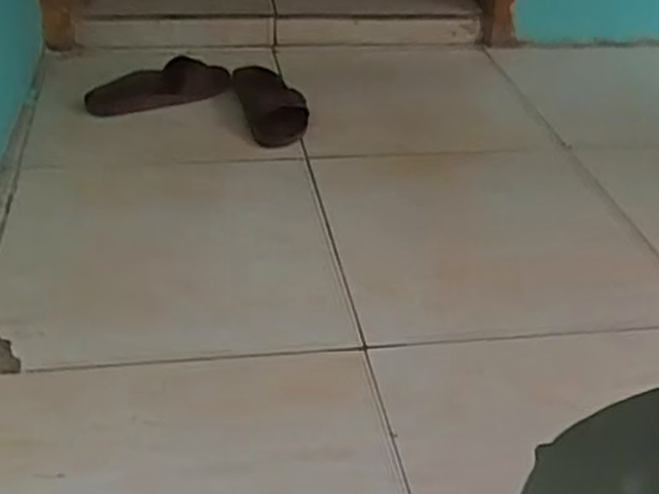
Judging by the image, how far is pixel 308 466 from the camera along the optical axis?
687 millimetres

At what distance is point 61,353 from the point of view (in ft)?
2.569

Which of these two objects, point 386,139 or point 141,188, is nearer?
point 141,188

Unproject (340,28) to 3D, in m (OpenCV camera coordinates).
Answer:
(0.019, -0.409, 1.496)

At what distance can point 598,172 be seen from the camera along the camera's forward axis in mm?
1248

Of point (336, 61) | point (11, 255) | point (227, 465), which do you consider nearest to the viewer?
point (227, 465)

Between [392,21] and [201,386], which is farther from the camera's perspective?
[392,21]

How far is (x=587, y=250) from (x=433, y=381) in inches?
12.86

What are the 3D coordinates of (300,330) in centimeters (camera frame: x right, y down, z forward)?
(-3.0, 8.7, 82.8)

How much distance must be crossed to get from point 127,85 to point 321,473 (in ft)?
2.548

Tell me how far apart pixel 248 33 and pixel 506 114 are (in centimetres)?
48.8

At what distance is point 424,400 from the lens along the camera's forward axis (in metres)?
0.773

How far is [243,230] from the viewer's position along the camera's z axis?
3.128ft

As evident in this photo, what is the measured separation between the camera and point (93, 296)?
2.782 feet

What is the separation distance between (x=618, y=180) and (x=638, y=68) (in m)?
0.559

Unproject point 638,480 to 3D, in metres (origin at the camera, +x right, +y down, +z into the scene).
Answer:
(0.089, 0.067, 0.234)

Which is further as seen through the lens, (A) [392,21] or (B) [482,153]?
(A) [392,21]

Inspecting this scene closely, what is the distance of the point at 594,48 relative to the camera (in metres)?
1.687

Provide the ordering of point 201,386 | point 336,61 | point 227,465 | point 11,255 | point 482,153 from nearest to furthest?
point 227,465
point 201,386
point 11,255
point 482,153
point 336,61

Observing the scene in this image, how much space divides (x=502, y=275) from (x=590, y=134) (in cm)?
78.8

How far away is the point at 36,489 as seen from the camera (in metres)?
0.641

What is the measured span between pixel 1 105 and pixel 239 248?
670 mm

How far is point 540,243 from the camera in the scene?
995 millimetres
